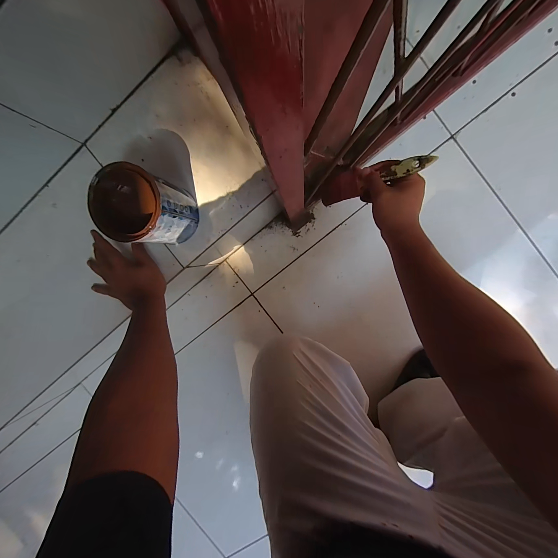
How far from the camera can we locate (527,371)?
0.24 m

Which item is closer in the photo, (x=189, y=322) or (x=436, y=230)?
(x=436, y=230)

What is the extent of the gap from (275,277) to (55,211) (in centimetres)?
47.9

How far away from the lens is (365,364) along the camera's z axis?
631 mm

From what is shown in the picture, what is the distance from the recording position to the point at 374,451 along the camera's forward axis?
0.37 metres

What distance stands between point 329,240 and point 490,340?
1.295 ft

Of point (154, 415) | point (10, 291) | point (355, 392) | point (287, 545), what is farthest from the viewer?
point (10, 291)

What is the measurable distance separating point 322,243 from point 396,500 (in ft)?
1.58

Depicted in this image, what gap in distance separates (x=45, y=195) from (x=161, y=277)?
10.94 inches

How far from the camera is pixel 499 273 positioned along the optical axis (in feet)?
1.88

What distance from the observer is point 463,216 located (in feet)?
1.86

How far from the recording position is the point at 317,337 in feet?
2.10

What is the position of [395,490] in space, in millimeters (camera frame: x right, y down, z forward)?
(156, 283, 323)

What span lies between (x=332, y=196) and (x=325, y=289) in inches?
9.91

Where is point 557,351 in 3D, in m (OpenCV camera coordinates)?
(0.665, 0.173, 0.577)

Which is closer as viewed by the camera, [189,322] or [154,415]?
[154,415]

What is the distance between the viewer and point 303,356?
44.8 cm

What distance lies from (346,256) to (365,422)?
0.36m

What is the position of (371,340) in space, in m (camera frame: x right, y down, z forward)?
(0.242, 0.161, 0.630)

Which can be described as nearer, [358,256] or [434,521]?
[434,521]

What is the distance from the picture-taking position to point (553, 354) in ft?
1.91

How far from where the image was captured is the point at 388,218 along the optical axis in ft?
1.18

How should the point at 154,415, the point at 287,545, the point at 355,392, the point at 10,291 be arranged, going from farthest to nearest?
the point at 10,291
the point at 355,392
the point at 287,545
the point at 154,415
